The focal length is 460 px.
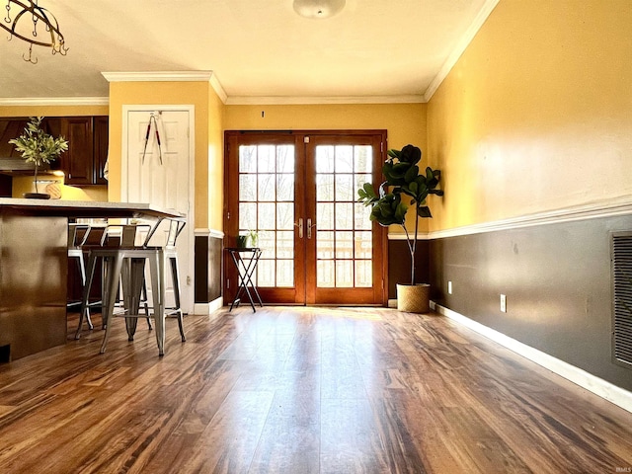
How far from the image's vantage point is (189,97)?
15.6 feet

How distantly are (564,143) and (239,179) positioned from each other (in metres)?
3.86

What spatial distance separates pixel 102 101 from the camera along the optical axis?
17.9 ft

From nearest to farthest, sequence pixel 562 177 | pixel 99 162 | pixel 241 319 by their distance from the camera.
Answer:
pixel 562 177, pixel 241 319, pixel 99 162

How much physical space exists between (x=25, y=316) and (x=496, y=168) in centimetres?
317

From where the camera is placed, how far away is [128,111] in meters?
4.79

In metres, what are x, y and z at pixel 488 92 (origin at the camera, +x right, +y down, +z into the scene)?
(1.26, -1.06, 3.35)

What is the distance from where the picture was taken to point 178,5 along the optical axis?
3402 millimetres

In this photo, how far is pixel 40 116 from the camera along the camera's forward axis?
18.0 feet

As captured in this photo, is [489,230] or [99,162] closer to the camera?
[489,230]

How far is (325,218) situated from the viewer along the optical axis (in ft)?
17.8

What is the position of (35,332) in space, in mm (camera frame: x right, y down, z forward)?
(-1706, 579, 2770)

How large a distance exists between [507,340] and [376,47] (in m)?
2.72

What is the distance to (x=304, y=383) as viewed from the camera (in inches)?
84.0

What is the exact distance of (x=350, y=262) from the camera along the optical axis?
5449mm

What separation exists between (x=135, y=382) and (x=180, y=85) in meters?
3.52

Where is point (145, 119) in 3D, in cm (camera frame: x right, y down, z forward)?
(-179, -123, 478)

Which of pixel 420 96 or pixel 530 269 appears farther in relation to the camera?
pixel 420 96

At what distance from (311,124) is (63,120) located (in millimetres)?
2904

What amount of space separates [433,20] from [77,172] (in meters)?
4.14

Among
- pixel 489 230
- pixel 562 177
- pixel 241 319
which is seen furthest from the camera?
pixel 241 319

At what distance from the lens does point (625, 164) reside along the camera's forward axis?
181 centimetres

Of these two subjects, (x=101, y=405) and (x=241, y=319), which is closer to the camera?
(x=101, y=405)
